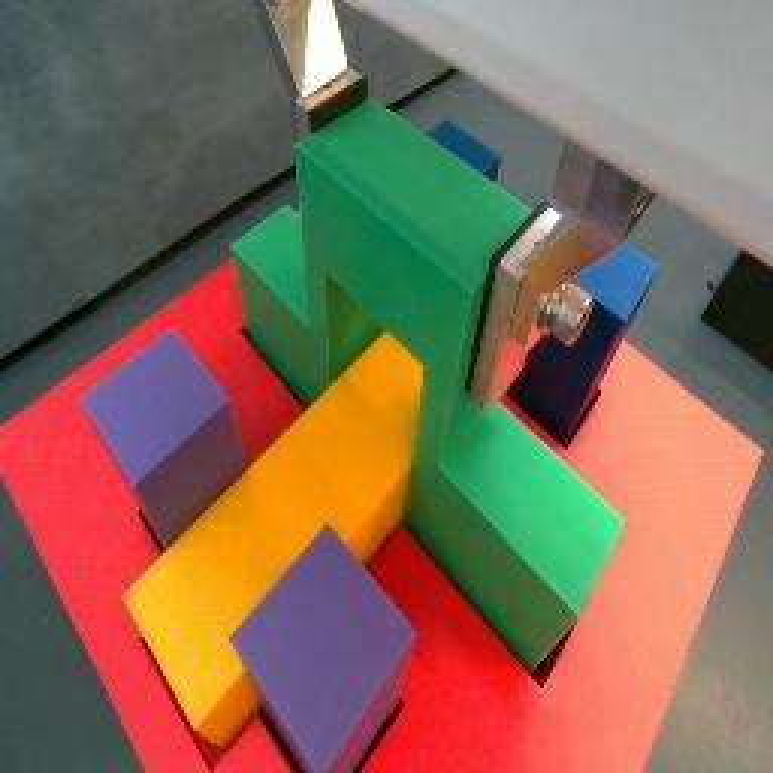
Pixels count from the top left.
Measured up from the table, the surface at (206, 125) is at 41 millimeters.
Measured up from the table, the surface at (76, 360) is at 0 millimeters.
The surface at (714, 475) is 53 millimeters above the table.
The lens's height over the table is 216 millimeters.
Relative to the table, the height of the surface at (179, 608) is 83 millimeters.
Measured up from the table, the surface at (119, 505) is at 53 millimeters.
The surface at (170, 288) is 0 millimeters above the table.
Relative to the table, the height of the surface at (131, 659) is 53 millimeters.
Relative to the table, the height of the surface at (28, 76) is 80 millimeters.
